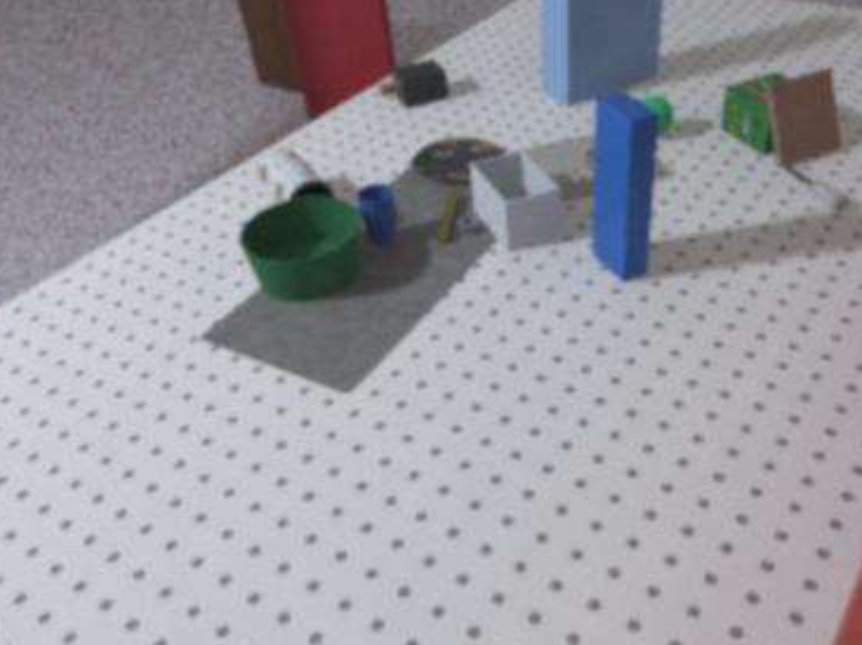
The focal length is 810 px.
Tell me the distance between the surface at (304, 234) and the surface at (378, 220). 10.9 centimeters.
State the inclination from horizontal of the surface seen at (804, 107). 63 deg.
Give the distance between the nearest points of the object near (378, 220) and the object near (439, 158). 12.6 centimeters.
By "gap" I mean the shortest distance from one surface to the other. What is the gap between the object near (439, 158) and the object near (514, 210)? 6.4 centimeters.
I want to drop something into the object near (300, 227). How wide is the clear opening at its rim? 14.3 centimeters.
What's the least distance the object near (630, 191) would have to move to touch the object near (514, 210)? 5.8 centimeters.
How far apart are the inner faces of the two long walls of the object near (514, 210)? 6.9 centimeters.
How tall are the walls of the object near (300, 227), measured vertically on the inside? 5.8 centimeters.
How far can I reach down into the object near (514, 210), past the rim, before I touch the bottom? 6.7 centimeters.
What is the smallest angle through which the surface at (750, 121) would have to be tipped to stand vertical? 0 deg.
